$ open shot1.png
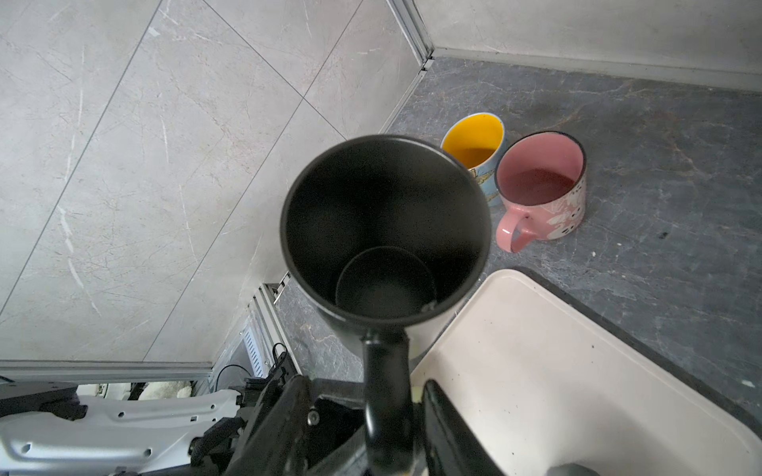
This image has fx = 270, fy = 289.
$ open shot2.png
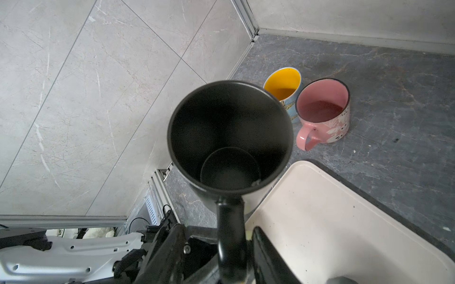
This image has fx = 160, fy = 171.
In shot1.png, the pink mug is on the right.
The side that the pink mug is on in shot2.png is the right.
